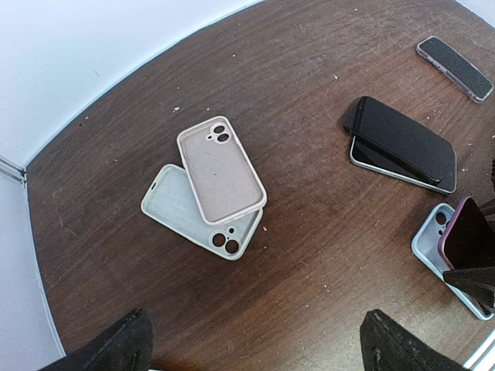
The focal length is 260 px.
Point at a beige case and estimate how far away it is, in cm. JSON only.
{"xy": [229, 191], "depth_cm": 30.0}
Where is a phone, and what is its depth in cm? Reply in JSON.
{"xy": [452, 65], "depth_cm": 32.2}
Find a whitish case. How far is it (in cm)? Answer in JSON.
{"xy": [168, 202], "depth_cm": 32.2}
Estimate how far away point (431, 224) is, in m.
0.258
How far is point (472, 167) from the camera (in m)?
0.271
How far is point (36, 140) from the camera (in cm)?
43.5
